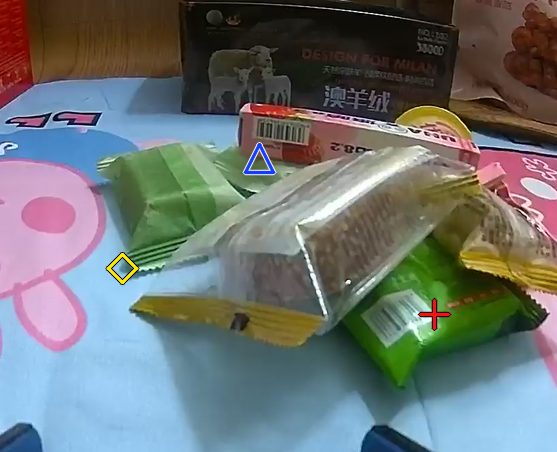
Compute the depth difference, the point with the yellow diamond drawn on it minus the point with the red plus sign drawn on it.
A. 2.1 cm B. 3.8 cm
B. 3.8 cm
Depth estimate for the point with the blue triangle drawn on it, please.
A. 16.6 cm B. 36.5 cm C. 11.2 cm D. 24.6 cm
D. 24.6 cm
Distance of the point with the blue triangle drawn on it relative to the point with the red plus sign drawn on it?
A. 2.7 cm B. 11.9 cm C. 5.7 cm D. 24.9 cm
B. 11.9 cm
